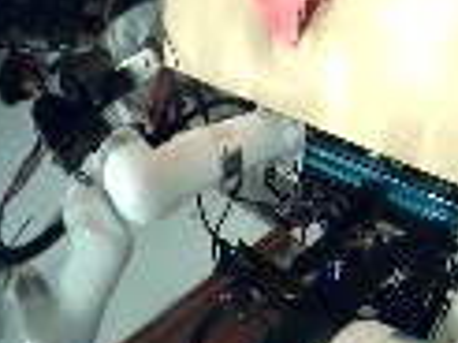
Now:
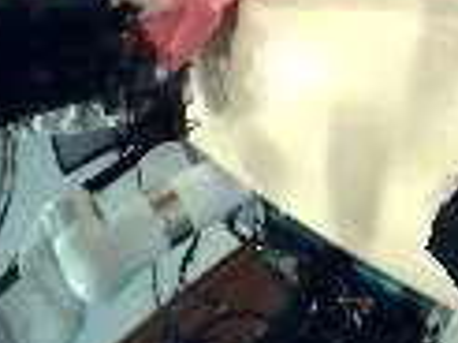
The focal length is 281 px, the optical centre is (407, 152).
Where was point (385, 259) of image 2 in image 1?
[429, 152]
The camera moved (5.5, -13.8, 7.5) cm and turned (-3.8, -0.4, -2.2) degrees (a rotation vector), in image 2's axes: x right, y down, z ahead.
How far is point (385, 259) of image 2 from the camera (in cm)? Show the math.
In image 1: (429, 152)
Lens distortion: small
With the camera's turn undone = (429, 152) rotated by (3.8, 0.4, 2.2) degrees = (431, 134)
Disparity in y = 134 - 259 = -125 px
Pixels from centre = 134 - 152 = -18 px
Depth = (focal length * move down - pixels from centre * move ahead) / disparity = (281 * (-13.8) - (-18) * 7.5) / (-125) = (-3877.8 - (-135)) / (-125) = -3742.8 / (-125) = 29.9 cm
